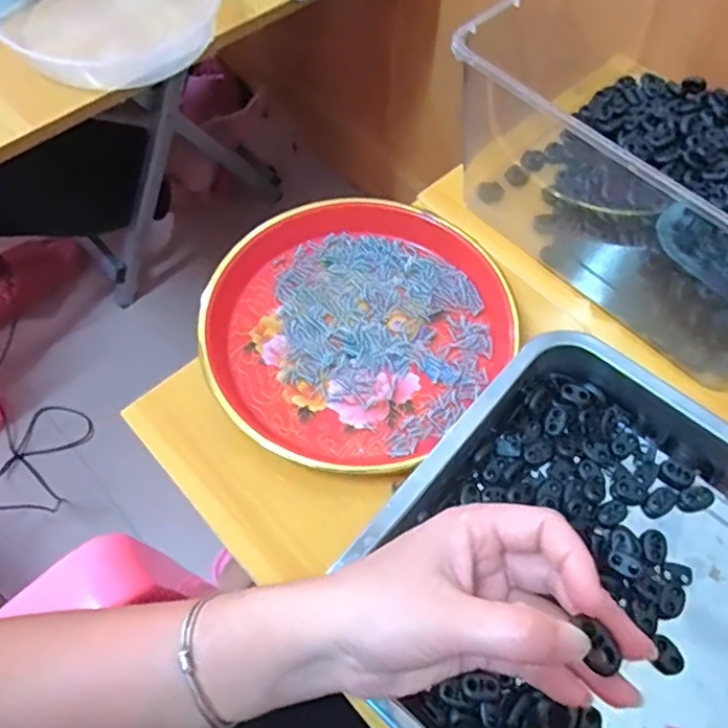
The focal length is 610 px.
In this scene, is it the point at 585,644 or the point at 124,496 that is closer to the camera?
the point at 585,644

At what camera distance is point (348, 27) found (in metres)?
1.019

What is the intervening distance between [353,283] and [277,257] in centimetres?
6.6

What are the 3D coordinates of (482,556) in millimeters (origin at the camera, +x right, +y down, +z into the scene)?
(50, 81, 257)

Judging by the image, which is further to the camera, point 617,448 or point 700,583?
point 617,448

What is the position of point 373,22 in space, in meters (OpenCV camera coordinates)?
(0.016, -0.556, 0.996)

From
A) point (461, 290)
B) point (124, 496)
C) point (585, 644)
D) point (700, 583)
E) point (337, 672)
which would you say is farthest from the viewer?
point (124, 496)

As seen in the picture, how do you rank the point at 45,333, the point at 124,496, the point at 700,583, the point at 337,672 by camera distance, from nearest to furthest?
the point at 337,672
the point at 700,583
the point at 124,496
the point at 45,333

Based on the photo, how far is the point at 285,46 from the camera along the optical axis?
3.600 feet

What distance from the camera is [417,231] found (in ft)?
1.635

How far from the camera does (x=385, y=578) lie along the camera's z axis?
24.0cm

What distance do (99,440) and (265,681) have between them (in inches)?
31.51

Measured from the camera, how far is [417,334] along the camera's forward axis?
1.507 feet

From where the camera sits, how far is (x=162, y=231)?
118.5cm

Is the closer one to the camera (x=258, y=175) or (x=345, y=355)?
(x=345, y=355)

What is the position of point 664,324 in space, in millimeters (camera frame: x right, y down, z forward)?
(230, -30, 470)

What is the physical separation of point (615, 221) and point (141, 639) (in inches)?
17.68

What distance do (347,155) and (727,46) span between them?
0.746m

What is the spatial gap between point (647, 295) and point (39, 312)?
1.040 m

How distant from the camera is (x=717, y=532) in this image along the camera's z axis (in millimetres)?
399

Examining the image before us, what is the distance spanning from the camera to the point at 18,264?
1.105 m

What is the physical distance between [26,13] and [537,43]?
2.053 feet

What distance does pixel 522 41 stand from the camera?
813mm
